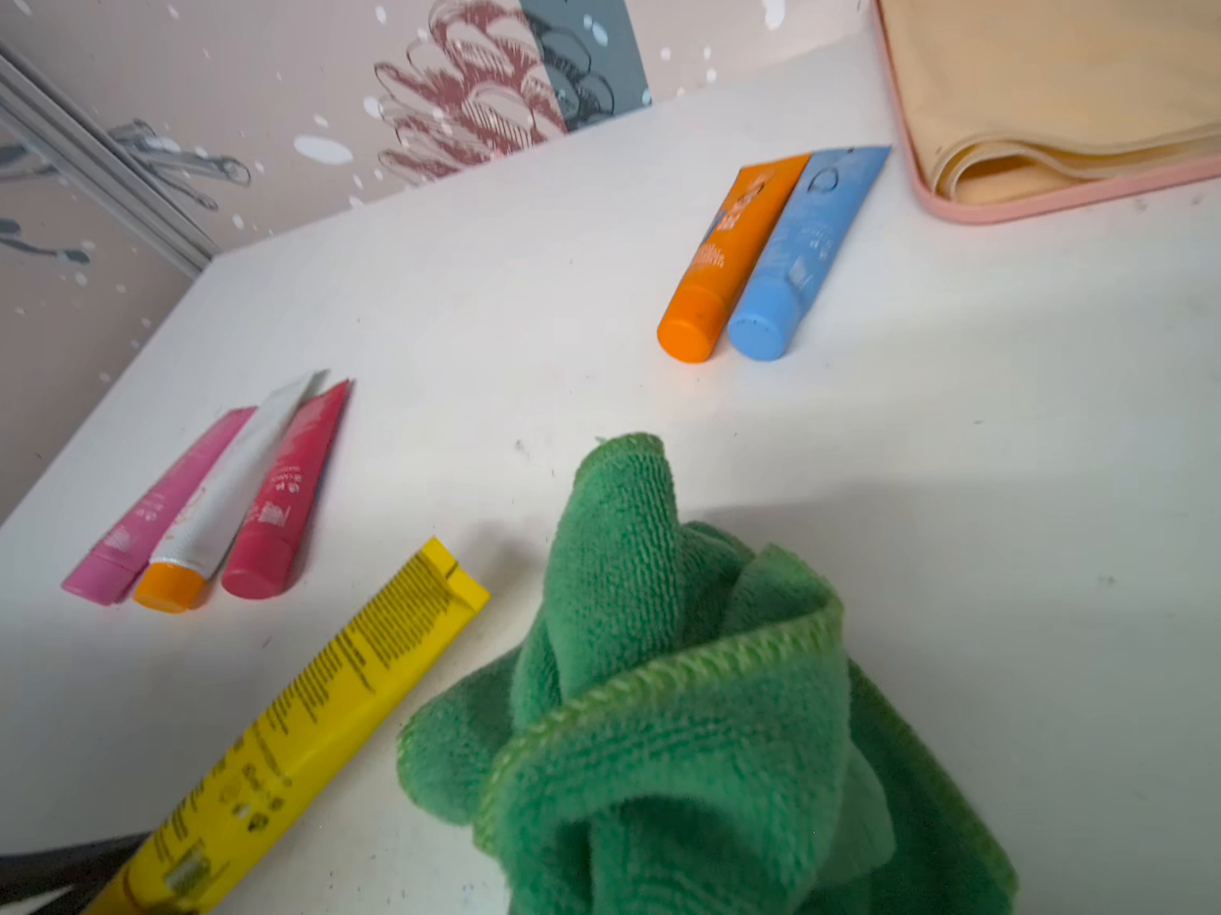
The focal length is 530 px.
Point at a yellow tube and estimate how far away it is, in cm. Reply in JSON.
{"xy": [305, 738], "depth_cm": 18.0}
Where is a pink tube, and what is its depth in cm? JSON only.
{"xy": [256, 572], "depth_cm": 25.7}
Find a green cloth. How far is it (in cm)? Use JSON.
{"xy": [760, 761], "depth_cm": 6.1}
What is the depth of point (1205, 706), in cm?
13.2
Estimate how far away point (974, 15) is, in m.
0.258
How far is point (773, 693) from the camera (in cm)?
6.5
